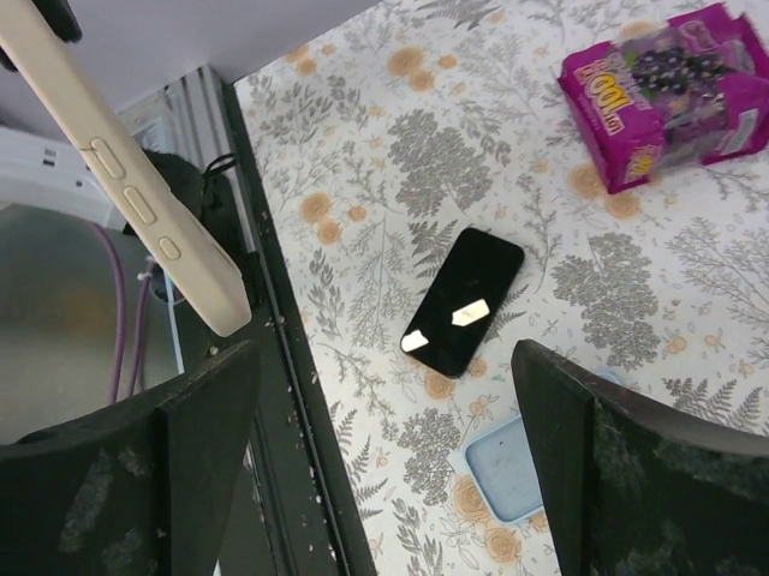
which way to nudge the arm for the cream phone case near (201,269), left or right Left
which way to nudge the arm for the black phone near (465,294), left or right Right
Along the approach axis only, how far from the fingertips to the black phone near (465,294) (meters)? Approximately 0.218 meters
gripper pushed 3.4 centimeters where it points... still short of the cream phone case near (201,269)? No
